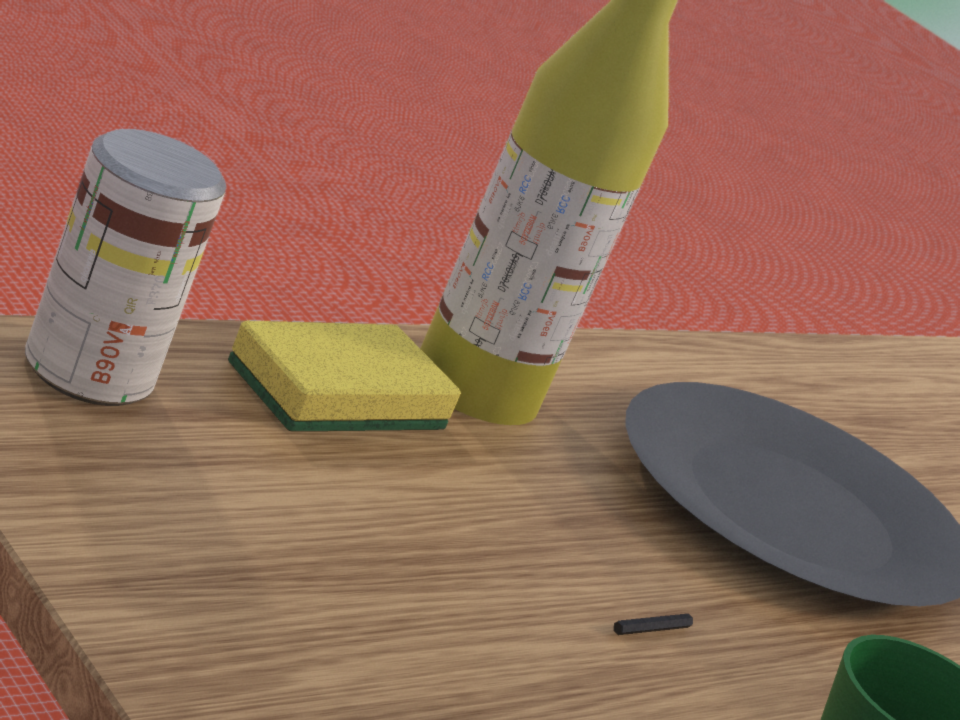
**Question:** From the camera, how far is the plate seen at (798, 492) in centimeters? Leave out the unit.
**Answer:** 124.3

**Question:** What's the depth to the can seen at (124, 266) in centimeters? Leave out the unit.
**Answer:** 99.5

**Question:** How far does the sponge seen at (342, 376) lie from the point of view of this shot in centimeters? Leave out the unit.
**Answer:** 110.1

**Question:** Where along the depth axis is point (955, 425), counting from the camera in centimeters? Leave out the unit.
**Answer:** 144.4

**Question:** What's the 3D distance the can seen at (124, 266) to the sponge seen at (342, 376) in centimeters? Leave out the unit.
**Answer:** 15.2

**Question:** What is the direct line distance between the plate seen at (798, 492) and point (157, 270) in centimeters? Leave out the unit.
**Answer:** 43.3

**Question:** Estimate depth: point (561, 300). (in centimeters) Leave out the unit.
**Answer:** 115.0

